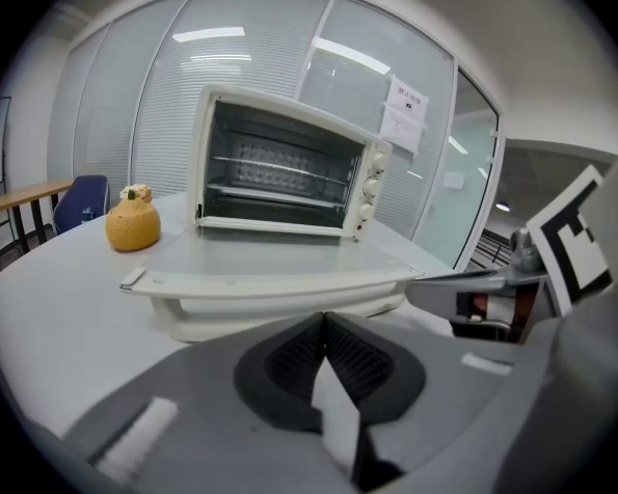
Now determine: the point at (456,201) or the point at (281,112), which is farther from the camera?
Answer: point at (456,201)
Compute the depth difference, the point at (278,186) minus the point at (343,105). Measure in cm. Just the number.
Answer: -36.5
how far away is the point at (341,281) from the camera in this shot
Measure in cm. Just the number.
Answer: 16.0
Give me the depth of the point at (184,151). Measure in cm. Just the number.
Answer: 68.1
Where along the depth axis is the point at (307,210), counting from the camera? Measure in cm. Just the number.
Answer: 35.5
